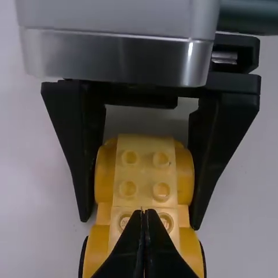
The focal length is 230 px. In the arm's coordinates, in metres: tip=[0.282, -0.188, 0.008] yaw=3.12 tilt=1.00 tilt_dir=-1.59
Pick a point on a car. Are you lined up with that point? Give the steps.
Car: at (144, 174)
Going straight down, the gripper lands at: (144, 239)
Gap right in the image: about 0.000 m
Gap up in the image: about 0.025 m
Image right, in the arm's axes = (cos(yaw), sin(yaw)) = (cos(3.12), sin(3.12)) = (-1.000, 0.022)
Image up, in the arm's axes = (-sin(yaw), cos(yaw)) = (-0.022, -1.000)
Move = gap right * image right + gap up * image up = 0.000 * (-1.000, 0.022) + 0.025 * (-0.022, -1.000) = (-0.001, -0.025) m
Target = tip + move = (0.282, -0.188) + (-0.001, -0.025) = (0.281, -0.213) m
Length of the move = sqrt((-0.001)^2 + (-0.025)^2) = 0.025 m
Lined up (within 0.02 m)? 0.025 >= 0.02, so no
